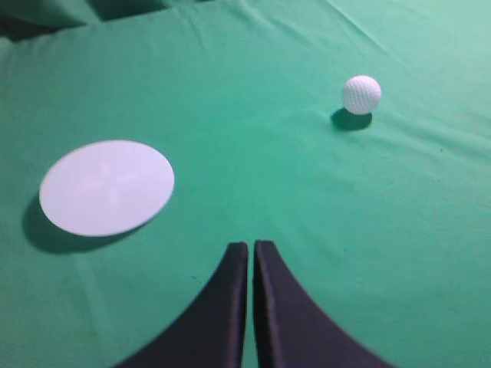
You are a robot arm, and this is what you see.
open gripper how much for the white round plate seen at (110,185), in centimeters? Round it. Digits only. Answer: 12
open gripper how much for the ball, in centimeters? Round it. Digits only. Answer: 4
how far is it the white round plate seen at (110,185) to the ball seen at (362,93)
Report lengths in centimeters. Round it. Digits only. Answer: 27
